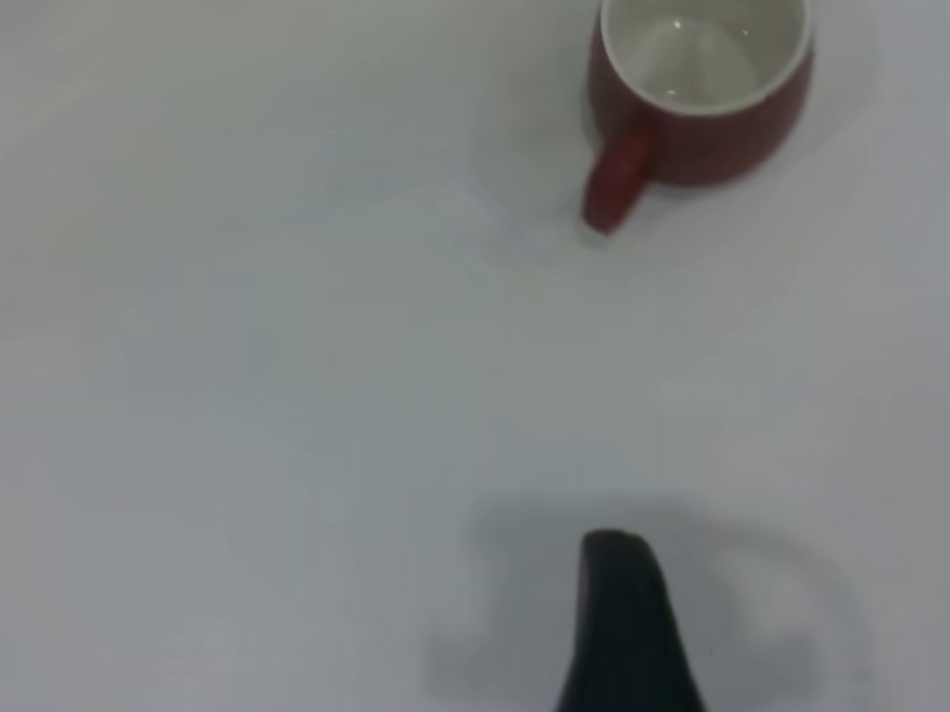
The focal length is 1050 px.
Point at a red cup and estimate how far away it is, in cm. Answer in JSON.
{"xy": [700, 62], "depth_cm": 47.4}
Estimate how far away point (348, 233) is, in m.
0.514
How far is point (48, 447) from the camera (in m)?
0.527
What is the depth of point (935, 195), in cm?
46.7
